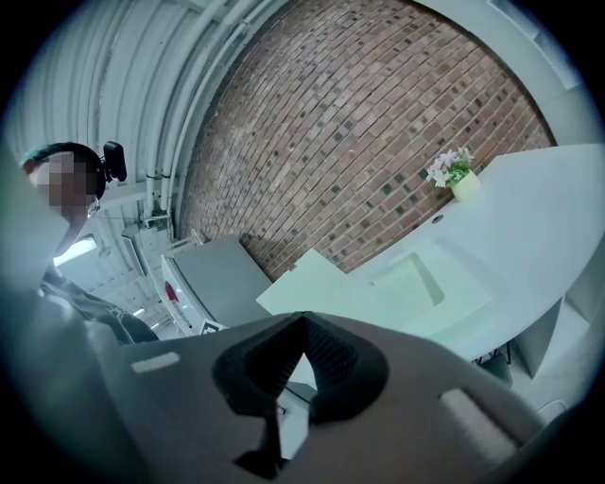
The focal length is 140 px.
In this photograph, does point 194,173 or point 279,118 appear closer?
point 279,118

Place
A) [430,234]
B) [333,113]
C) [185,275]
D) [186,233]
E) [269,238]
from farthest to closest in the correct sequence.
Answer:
[186,233] → [269,238] → [185,275] → [333,113] → [430,234]

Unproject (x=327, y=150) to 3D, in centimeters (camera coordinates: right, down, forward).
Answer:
(12.4, -46.1, 64.3)

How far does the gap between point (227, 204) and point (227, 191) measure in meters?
0.111

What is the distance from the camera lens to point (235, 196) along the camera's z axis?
39.97 inches

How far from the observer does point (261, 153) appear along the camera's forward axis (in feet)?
2.633

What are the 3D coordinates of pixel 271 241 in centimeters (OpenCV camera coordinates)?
(-22.1, -0.5, 100.0)

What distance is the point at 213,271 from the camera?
79.1cm

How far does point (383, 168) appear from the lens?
56.5 cm

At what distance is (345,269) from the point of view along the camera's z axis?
2.704 ft

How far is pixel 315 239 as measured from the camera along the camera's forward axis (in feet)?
2.774

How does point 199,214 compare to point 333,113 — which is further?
point 199,214

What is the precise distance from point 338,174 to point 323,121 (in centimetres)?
29.2

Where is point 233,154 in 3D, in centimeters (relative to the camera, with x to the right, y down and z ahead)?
(-50.7, -64.6, 89.5)

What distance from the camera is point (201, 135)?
3.226 feet

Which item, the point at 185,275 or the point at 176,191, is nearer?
the point at 185,275

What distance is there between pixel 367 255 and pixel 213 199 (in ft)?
4.369

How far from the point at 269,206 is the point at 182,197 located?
56.63 inches

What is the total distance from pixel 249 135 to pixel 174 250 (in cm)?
134.8

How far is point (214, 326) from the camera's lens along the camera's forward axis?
251mm

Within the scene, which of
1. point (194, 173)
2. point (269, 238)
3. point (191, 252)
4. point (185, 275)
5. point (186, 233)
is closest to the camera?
point (185, 275)

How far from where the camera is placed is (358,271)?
0.716 metres

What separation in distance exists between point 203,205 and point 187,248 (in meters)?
0.512
